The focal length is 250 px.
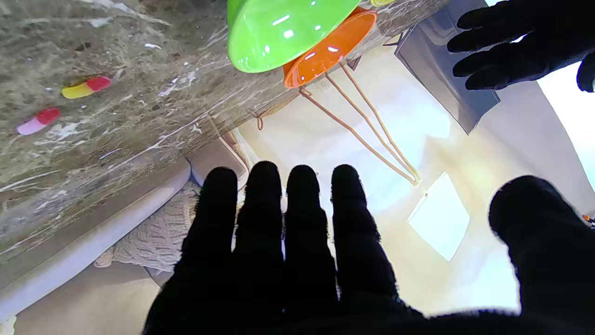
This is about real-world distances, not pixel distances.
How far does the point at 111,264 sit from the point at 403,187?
0.669 metres

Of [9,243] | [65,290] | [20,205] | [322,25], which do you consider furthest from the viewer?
[65,290]

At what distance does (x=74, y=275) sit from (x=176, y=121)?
36.2 cm

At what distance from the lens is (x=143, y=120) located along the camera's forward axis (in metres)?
0.294

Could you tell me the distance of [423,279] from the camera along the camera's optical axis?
604 mm

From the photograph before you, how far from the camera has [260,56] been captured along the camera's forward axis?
0.235 metres

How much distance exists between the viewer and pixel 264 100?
53.0cm

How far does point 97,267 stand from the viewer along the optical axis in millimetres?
462

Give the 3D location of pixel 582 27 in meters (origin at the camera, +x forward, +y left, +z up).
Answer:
(0.198, -0.228, 0.110)

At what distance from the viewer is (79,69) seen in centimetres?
17.5

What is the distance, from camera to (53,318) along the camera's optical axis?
1.367ft

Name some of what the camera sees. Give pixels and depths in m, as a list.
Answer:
- yellow-and-red candy (86, 87): 0.195 m
- pink-and-red candy (36, 121): 0.194 m

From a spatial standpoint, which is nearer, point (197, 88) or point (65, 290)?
point (197, 88)

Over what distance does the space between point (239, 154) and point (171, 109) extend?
27.4 centimetres

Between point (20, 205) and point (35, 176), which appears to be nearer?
point (35, 176)

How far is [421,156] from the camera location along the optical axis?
723mm

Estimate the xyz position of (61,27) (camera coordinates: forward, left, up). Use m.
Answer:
(0.141, 0.135, 0.078)

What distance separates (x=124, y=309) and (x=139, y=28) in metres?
0.479
